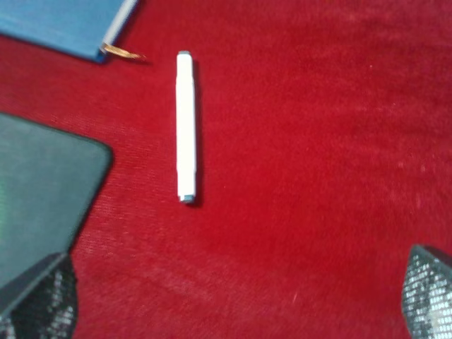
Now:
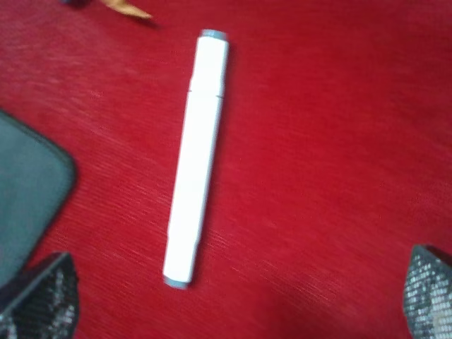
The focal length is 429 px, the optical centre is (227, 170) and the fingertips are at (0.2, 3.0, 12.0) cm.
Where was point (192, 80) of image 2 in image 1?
[176, 78]
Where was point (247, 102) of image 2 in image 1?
[211, 87]
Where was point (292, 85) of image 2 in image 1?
[236, 71]
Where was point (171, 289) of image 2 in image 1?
[185, 211]
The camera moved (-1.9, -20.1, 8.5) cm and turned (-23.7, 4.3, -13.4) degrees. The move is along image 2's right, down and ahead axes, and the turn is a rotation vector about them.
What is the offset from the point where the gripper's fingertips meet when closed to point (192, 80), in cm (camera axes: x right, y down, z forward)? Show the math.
In image 1: (176, 78)
Lens distortion: small
Corrected for the turn = (176, 78) rotated by (23.7, -4.3, 13.4) degrees = (180, -157)
Shift in y = -157 - 80 = -237 px
Pixels from centre = -157 - 170 = -327 px
Depth = (focal length · move down - pixels from centre · move ahead) / shift = (429 · (-20.1) - (-327) · 8.5) / (-237) = (-8622.9 - (-2779.5)) / (-237) = -5843.4 / (-237) = 24.7 cm
Right of the camera = (x - centre x) · depth / focal length = (192 - 227) · 24.7 / 429 = -2.0 cm
Down from the camera = (y - centre y) · depth / focal length = (80 - 170) · 24.7 / 429 = -5.2 cm
From the fingertips = (right, down, depth) - fingertips = (-2.0, -5.2, 24.7) - (0.2, 3.0, 12.0) = (-2.2, -8.2, 12.7) cm
Between the fingers? no
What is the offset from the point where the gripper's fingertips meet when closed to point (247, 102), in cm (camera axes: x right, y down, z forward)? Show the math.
In image 1: (211, 87)
Lens distortion: small
Corrected for the turn = (211, 87) rotated by (23.7, -4.3, 13.4) degrees = (220, -132)
Shift in y = -132 - 102 = -234 px
Pixels from centre = -132 - 170 = -302 px
Depth = (focal length · move down - pixels from centre · move ahead) / shift = (429 · (-20.1) - (-302) · 8.5) / (-234) = (-8622.9 - (-2567)) / (-234) = -6055.9 / (-234) = 25.9 cm
Right of the camera = (x - centre x) · depth / focal length = (247 - 227) · 25.9 / 429 = 1.2 cm
Down from the camera = (y - centre y) · depth / focal length = (102 - 170) · 25.9 / 429 = -4.1 cm
From the fingertips = (right, down, depth) - fingertips = (1.2, -4.1, 25.9) - (0.2, 3.0, 12.0) = (1.0, -7.1, 13.9) cm
Between the fingers? no
